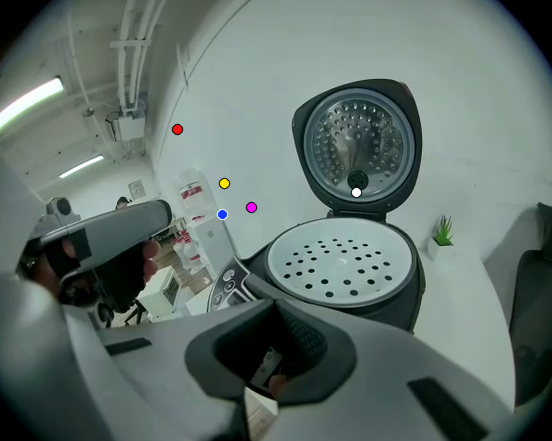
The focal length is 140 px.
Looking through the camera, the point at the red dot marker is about 51 inches away.
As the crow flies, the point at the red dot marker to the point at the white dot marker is 77 inches.
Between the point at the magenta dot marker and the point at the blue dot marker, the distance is 19 inches.
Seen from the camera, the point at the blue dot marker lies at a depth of 51 inches.
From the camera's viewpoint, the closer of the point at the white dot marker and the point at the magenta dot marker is the point at the white dot marker.
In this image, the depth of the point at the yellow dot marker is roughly 42 inches.
